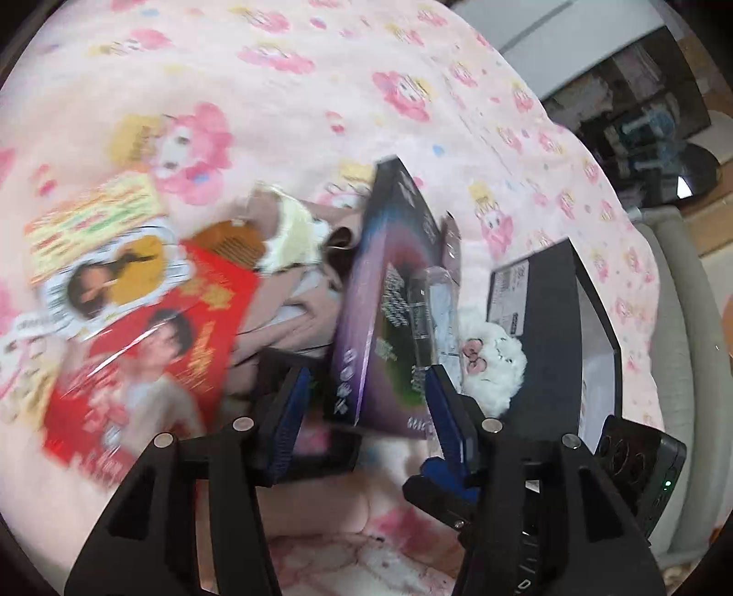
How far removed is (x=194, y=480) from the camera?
6.0 cm

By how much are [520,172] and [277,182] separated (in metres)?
0.523

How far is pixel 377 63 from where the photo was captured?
0.857 ft

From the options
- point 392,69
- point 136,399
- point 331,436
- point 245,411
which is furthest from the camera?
point 392,69

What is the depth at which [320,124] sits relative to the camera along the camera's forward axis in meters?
0.208

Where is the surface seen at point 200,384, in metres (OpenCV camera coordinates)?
(-0.078, 0.040, 0.114)

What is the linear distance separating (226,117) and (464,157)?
0.277 meters

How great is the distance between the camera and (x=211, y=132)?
0.495 feet

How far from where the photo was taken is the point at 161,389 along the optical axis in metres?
0.100

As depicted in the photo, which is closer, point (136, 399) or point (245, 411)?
point (136, 399)

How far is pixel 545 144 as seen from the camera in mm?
547

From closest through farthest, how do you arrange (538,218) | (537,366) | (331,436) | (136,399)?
(136,399)
(331,436)
(537,366)
(538,218)

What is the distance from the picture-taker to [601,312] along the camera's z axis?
0.938 ft

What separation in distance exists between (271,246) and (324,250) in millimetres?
32

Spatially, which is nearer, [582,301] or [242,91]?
[242,91]

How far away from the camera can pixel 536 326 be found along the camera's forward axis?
8.87 inches

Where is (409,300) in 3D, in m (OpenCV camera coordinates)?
(0.026, 0.000, 0.158)

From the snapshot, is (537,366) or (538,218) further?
(538,218)

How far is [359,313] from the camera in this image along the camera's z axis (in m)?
0.136

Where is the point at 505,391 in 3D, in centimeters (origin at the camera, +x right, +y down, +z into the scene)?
(10.9, 7.1, 19.1)

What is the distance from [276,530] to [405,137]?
35.3 centimetres

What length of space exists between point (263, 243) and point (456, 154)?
0.268 metres
